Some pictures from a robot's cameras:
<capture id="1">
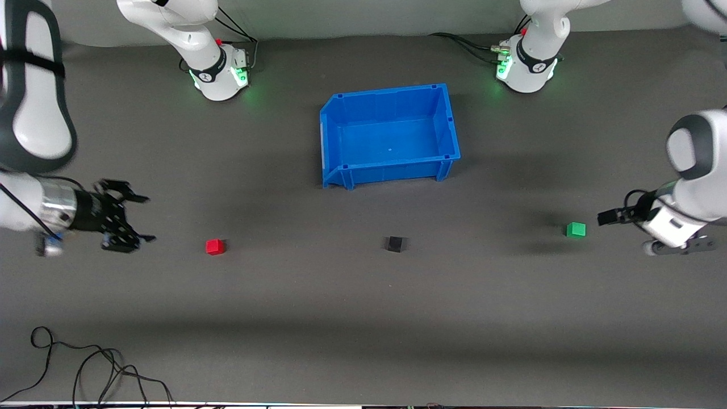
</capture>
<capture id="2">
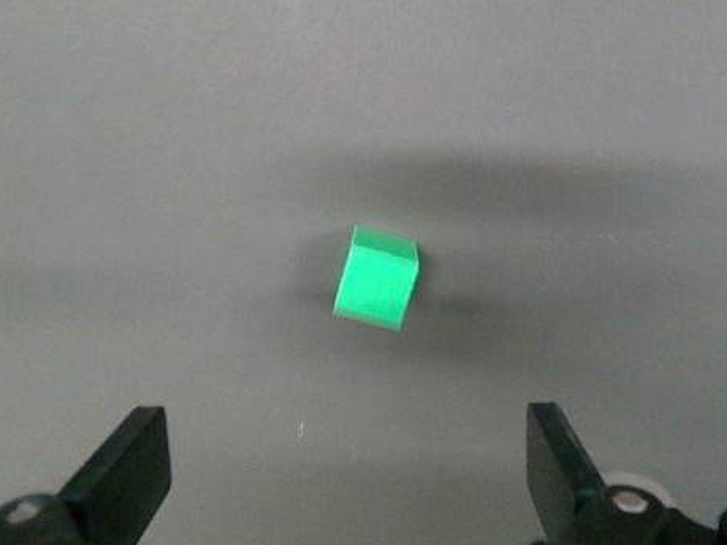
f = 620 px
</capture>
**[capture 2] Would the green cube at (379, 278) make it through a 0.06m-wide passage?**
Yes

